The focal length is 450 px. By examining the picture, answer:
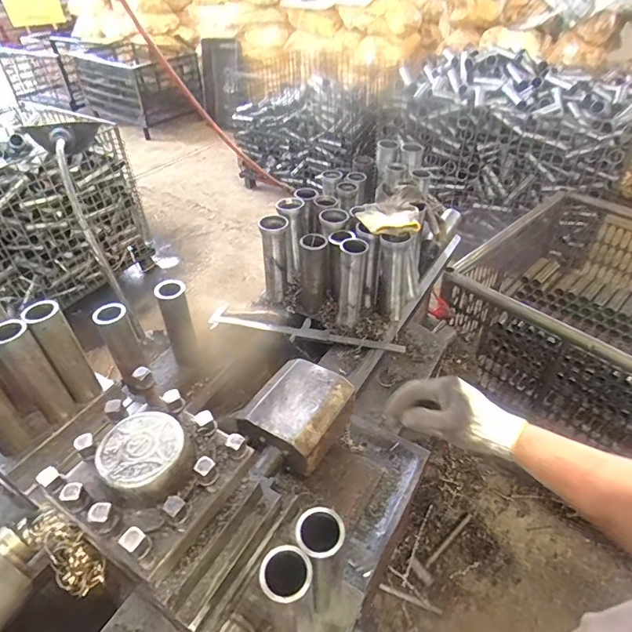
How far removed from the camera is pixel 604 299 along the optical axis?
5.244ft

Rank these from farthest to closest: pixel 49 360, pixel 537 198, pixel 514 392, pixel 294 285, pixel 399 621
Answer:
pixel 537 198 > pixel 514 392 > pixel 399 621 > pixel 294 285 > pixel 49 360

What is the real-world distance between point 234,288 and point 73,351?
1.669 m

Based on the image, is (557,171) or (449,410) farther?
(557,171)

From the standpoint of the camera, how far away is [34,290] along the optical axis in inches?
76.55

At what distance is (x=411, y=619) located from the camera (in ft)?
4.093

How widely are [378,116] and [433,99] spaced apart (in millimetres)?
404

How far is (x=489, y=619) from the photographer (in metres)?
1.242

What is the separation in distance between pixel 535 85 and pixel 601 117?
1.305 feet

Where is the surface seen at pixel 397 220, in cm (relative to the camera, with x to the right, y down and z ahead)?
(15.6, -18.2, 85.0)

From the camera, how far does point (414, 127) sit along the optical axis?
215.7cm

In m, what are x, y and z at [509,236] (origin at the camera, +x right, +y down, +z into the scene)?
(0.783, -0.322, 1.805)

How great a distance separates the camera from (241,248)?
111.71 inches

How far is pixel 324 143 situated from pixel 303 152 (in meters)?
0.130

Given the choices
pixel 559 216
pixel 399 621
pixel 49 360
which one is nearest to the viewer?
pixel 49 360

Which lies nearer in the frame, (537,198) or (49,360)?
(49,360)

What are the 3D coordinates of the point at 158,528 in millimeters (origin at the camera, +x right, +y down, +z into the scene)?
(-147, 198, 415)

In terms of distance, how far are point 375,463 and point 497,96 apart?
2.073m

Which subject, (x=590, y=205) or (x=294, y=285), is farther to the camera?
(x=590, y=205)

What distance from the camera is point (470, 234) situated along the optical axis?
230.9 cm

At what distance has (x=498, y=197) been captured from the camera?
2054mm

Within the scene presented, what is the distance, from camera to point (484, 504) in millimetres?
1471

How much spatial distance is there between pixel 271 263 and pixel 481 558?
112.8 cm
